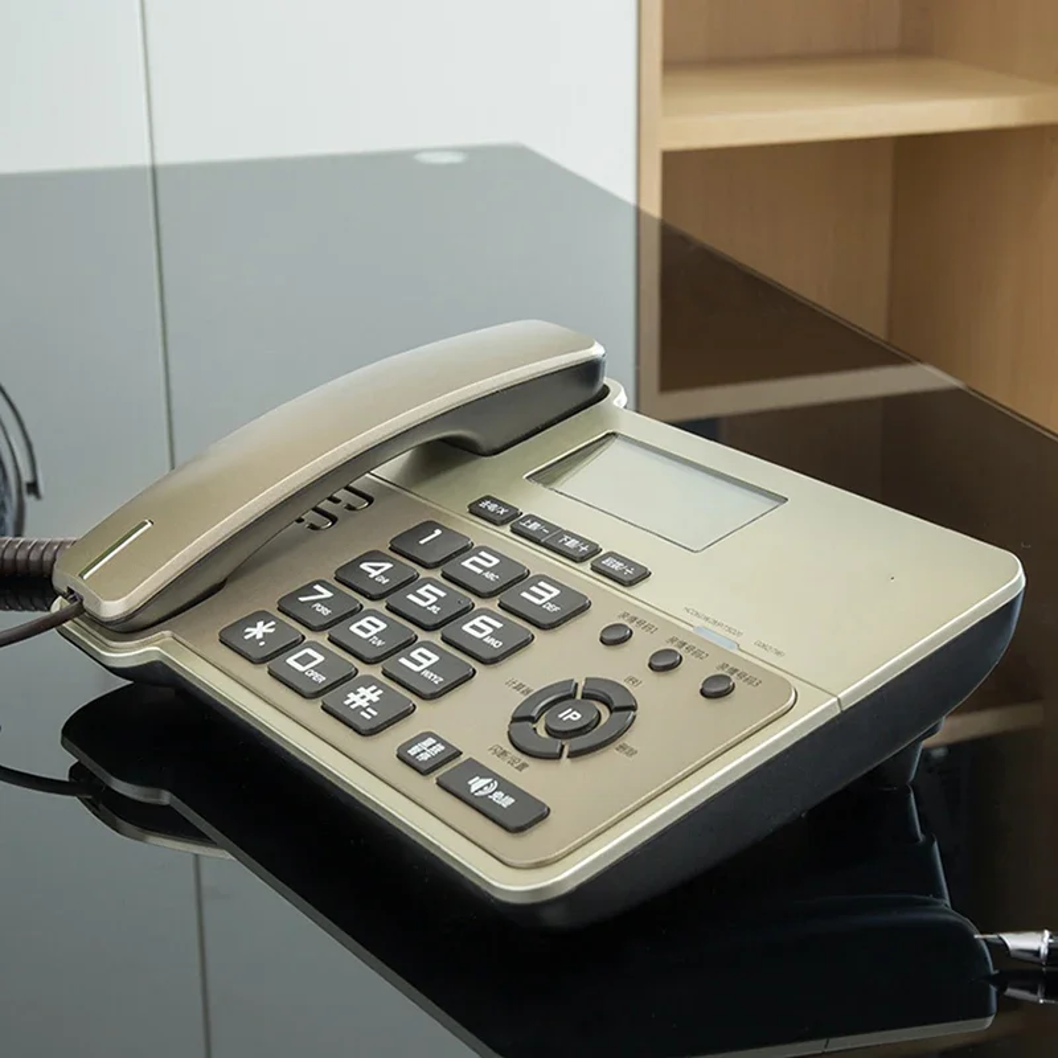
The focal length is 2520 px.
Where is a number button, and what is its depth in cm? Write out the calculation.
Location: (487, 636)
Opposite edges: (441, 634), (532, 640)
Size in pixels = sqrt((532 - 441)**2 + (640 - 634)**2) = 91 px
True size ~ 2.3 cm
Depth = focal length * true size / size in pixels = 2520 * 2.3 / 91 = 63.7 cm
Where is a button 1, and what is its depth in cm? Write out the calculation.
Location: (493, 796)
Opposite edges: (446, 771), (540, 820)
Size in pixels = sqrt((540 - 446)**2 + (820 - 771)**2) = 106 px
True size ~ 2.5 cm
Depth = focal length * true size / size in pixels = 2520 * 2.5 / 106 = 59.4 cm
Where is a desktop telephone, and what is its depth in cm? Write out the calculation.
Location: (542, 619)
Opposite edges: (66, 553), (979, 679)
Size in pixels = sqrt((979 - 66)**2 + (679 - 553)**2) = 922 px
True size ~ 24.1 cm
Depth = focal length * true size / size in pixels = 2520 * 24.1 / 922 = 65.9 cm
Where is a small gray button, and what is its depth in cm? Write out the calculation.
Location: (368, 705)
Opposite edges: (323, 701), (414, 709)
Size in pixels = sqrt((414 - 323)**2 + (709 - 701)**2) = 91 px
True size ~ 2.3 cm
Depth = focal length * true size / size in pixels = 2520 * 2.3 / 91 = 63.7 cm
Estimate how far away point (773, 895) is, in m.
0.613
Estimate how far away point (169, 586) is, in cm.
67.8
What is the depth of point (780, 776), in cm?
60.4
